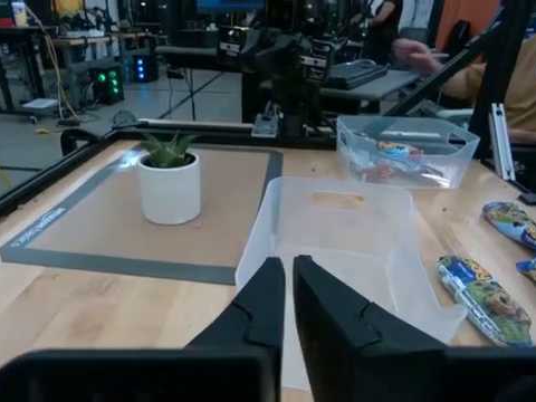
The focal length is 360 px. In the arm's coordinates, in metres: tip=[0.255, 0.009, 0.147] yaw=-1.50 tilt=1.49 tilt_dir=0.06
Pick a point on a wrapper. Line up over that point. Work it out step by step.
Wrapper: pixel (499, 317)
Where the gripper would land: below the picture
Gap right in the picture ≈ 0.192 m
Gap up in the picture ≈ 0.129 m
Picture right, in the arm's axes = (cos(yaw), sin(yaw)) = (cos(-1.50), sin(-1.50)) = (0.071, -0.997)
Picture up, in the arm's axes = (-sin(yaw), cos(yaw)) = (0.997, 0.071)
Move = gap right × picture right + gap up × picture up = 0.192 × (0.071, -0.997) + 0.129 × (0.997, 0.071) = (0.142, -0.182) m
Target = tip + move = (0.255, 0.009) + (0.142, -0.182) = (0.397, -0.173) m
Distance to move = √(0.142² + (-0.182)²) = 0.231 m
Lined up before moving (within 0.02 m)? 0.231 ≥ 0.02, so no
